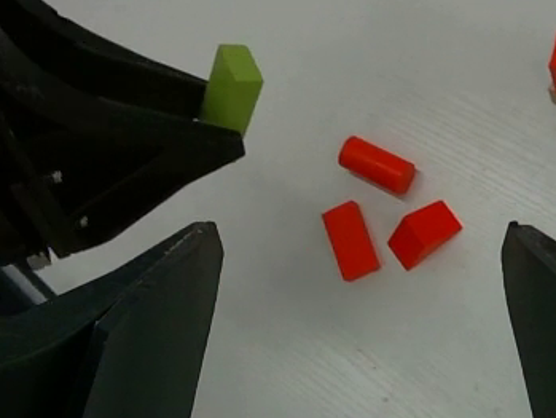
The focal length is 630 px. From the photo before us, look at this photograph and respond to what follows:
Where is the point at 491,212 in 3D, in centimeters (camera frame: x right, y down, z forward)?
(13.9, 0.3, 39.8)

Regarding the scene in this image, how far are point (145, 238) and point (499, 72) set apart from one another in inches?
12.00

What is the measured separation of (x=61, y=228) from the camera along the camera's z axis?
0.251 m

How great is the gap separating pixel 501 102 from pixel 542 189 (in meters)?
0.065

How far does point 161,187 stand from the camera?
0.276 meters

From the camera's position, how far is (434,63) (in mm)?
433

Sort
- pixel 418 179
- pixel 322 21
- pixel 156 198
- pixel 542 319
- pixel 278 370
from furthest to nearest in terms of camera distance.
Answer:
pixel 322 21
pixel 278 370
pixel 418 179
pixel 156 198
pixel 542 319

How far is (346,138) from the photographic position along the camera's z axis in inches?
17.94

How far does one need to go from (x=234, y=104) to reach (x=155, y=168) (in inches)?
1.68

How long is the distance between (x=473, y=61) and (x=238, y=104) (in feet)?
0.721

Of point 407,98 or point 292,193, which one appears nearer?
point 407,98

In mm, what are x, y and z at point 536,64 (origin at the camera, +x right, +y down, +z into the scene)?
(173, -96, 398)

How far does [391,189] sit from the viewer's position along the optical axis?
0.421 metres

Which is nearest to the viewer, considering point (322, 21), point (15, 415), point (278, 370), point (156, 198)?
point (15, 415)

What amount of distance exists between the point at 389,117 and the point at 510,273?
31.8 cm

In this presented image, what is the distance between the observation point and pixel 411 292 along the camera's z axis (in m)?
0.415

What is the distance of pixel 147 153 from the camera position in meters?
0.259

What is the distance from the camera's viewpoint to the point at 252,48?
51.0 centimetres

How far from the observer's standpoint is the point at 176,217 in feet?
1.695

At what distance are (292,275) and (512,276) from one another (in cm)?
32.9

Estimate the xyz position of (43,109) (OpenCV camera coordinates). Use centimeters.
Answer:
(-7.5, -3.3, 21.1)

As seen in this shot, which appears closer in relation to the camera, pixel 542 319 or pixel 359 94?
pixel 542 319

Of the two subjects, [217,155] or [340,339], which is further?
[340,339]
